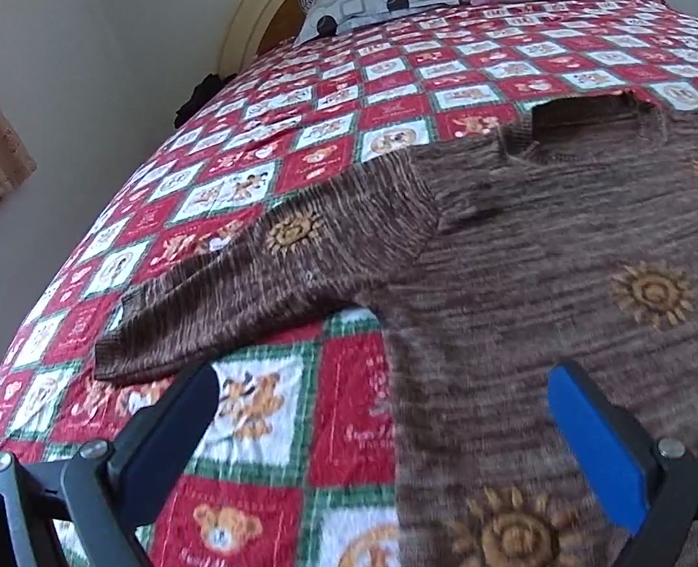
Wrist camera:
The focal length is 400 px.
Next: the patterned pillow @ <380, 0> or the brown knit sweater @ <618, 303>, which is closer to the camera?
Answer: brown knit sweater
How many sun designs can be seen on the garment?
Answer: Three sun designs can be seen on the garment.
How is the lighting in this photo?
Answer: Fairly bright indoor light
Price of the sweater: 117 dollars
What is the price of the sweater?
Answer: The sweater's price is 117 dollars.
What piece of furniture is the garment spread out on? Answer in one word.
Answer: Bed
